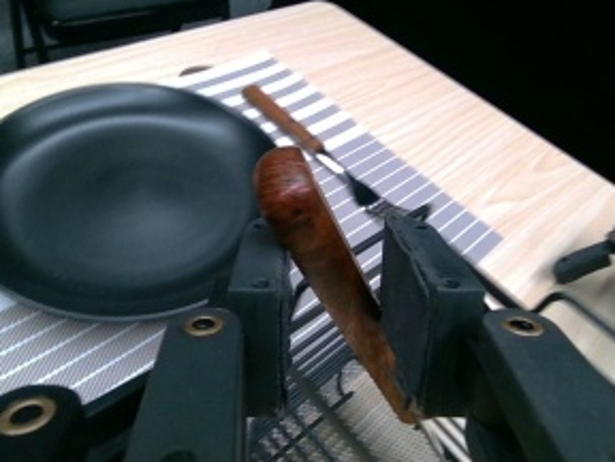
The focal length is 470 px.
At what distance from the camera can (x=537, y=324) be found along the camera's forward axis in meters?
0.07

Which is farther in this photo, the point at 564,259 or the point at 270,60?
the point at 270,60

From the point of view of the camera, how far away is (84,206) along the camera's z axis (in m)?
0.30

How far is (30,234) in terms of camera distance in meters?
0.28

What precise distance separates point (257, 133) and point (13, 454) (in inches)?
12.50

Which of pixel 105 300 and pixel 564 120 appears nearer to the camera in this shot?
pixel 105 300

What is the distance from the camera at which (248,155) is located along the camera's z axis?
0.35m

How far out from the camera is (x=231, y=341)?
68 millimetres

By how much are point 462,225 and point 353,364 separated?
0.530 feet

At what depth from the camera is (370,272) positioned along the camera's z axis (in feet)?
1.05

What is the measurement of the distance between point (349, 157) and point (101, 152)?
0.20 meters

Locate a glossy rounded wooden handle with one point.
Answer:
(317, 240)

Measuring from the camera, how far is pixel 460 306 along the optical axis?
7.7 centimetres

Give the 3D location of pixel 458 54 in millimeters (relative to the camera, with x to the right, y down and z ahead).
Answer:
(340, -399, 1051)

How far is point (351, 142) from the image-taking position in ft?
1.35

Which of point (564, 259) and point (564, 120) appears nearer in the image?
point (564, 259)

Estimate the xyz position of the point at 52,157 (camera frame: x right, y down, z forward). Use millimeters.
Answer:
(-177, -51, 318)

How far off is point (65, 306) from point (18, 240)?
0.07m
